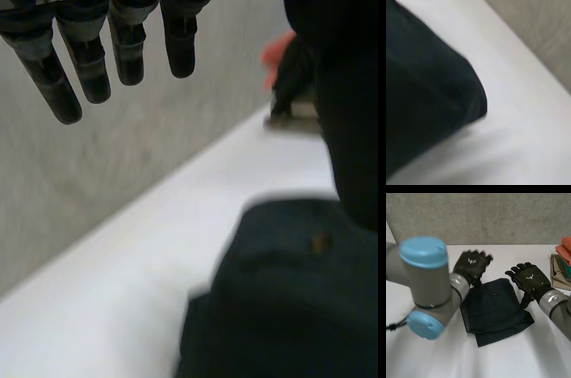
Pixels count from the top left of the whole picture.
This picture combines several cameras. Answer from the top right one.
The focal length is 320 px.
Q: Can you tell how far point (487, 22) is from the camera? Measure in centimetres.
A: approximately 64.2 centimetres
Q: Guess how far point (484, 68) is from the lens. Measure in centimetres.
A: approximately 45.9 centimetres
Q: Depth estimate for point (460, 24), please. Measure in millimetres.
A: approximately 526 millimetres
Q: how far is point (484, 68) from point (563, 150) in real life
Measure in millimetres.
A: approximately 157 millimetres
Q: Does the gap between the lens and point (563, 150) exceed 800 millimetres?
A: no
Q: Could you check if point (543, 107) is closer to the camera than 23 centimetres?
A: no
